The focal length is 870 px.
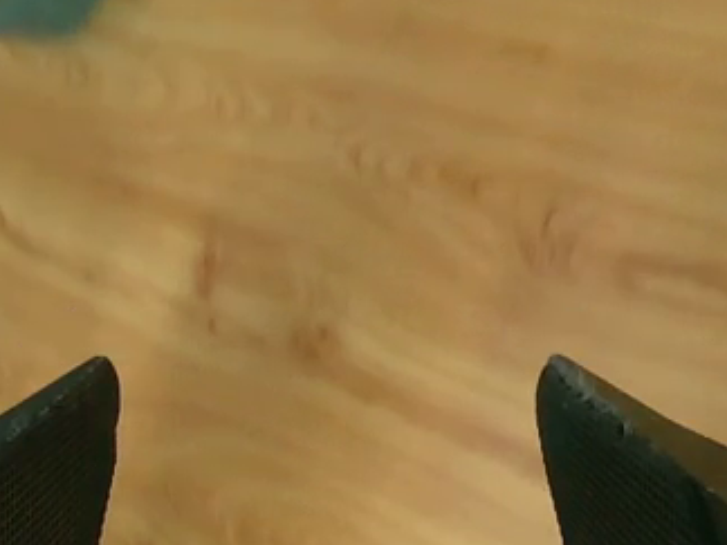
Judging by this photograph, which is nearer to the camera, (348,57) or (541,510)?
(541,510)

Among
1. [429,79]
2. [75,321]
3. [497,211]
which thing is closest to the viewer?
[497,211]

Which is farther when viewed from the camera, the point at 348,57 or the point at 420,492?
the point at 348,57

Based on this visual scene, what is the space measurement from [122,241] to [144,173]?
1.75 inches

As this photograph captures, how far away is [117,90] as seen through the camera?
564 millimetres

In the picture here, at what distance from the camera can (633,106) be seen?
378mm

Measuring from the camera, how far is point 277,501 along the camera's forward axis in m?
0.45

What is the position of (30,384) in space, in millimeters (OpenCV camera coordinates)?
(-223, 75, 574)

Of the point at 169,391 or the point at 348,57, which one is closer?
the point at 348,57

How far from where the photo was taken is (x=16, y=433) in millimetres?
107

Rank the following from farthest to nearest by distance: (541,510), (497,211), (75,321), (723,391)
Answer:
(75,321)
(497,211)
(541,510)
(723,391)

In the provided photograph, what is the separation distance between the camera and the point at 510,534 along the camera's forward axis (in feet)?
1.25

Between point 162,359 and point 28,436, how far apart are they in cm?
41.2

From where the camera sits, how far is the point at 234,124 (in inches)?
19.83

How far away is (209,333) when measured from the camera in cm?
49.2

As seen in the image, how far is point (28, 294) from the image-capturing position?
588 millimetres

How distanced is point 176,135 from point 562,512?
433mm

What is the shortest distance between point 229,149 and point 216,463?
17.9 centimetres

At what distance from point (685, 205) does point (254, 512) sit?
264 millimetres

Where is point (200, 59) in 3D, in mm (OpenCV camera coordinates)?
(-99, -130, 526)

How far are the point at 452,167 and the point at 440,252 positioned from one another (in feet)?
0.14

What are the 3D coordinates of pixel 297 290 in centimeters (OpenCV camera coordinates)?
(-3.5, 0.9, 46.3)

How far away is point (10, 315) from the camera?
0.59 meters
